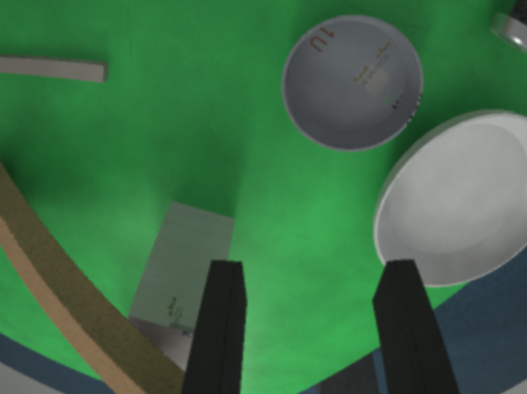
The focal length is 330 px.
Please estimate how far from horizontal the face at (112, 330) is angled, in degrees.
90
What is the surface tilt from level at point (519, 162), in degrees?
0
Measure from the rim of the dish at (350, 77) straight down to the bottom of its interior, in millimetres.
12
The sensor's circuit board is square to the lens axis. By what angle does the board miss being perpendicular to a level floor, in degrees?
54
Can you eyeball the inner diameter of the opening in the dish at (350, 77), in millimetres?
55
